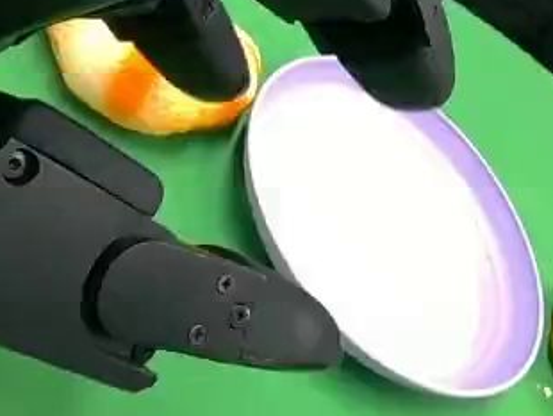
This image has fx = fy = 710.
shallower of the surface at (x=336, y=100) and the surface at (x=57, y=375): the surface at (x=57, y=375)
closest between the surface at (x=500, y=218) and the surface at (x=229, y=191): the surface at (x=229, y=191)
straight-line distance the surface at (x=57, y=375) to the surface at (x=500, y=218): 10.9 in
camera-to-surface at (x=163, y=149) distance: 12.5 in
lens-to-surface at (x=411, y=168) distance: 16.4 in
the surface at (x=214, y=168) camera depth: 12.9 in
